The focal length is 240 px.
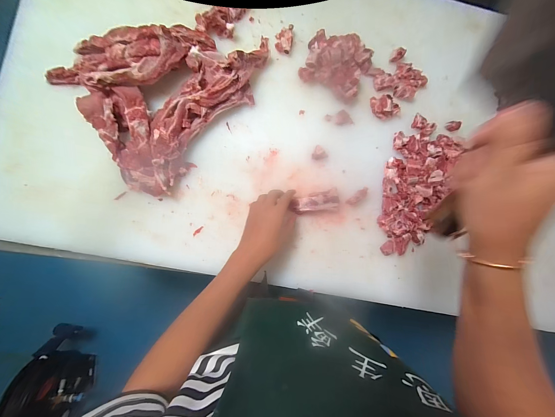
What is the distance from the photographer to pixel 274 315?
0.245 meters

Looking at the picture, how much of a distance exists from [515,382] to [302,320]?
20.9 centimetres

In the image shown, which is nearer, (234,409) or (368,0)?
(234,409)

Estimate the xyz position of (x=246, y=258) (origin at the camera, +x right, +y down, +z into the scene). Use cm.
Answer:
(-5.5, 8.7, 41.7)

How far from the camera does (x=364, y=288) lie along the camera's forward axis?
0.550 metres

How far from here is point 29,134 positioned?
1.469 ft

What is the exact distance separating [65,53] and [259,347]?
2.294 feet

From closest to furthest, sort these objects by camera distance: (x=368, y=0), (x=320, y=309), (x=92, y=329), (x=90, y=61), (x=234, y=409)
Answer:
(x=234, y=409), (x=320, y=309), (x=90, y=61), (x=368, y=0), (x=92, y=329)

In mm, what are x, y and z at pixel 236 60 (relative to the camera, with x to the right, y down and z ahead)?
(-82, -295, 475)

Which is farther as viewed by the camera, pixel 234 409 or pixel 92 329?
pixel 92 329

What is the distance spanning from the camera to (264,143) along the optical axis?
1.774 ft

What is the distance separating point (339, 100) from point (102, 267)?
1.379 meters

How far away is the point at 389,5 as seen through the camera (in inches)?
22.17

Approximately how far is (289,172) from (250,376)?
1.383 feet

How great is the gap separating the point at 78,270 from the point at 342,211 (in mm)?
1357

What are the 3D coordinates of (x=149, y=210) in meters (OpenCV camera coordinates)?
(-0.272, 0.004, 0.506)

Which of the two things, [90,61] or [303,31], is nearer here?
[90,61]

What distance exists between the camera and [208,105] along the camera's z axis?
0.490 metres

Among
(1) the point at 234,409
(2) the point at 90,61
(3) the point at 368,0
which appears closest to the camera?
(1) the point at 234,409

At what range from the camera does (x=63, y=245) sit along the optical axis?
1.570 feet

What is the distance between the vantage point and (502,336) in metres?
0.233

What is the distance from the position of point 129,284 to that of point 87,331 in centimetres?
26.0

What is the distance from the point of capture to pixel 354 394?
7.52 inches
